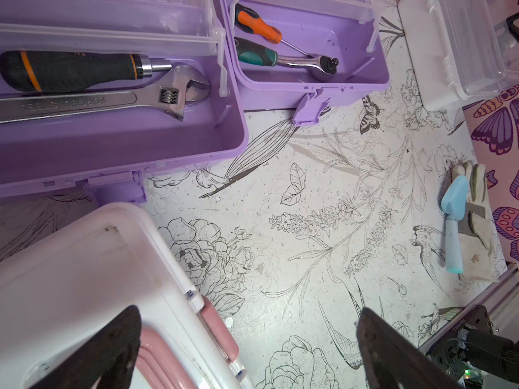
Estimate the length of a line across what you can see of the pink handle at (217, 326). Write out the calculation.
Real size ≈ 5.0 cm
Endpoints: (204, 306), (236, 357)
Size in the image = √((236 - 204)² + (357 - 306)²) = 60 px
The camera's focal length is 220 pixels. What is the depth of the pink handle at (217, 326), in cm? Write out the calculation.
Depth = focal length × real size / size in the image = 220 × 5.0 / 60 = 18.3 cm
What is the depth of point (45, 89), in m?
0.22
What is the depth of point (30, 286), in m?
0.12
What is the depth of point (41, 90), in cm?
21.6
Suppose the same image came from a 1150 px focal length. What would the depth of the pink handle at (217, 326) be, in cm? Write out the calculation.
Depth = focal length × real size / size in the image = 1150 × 5.0 / 60 = 95.8 cm
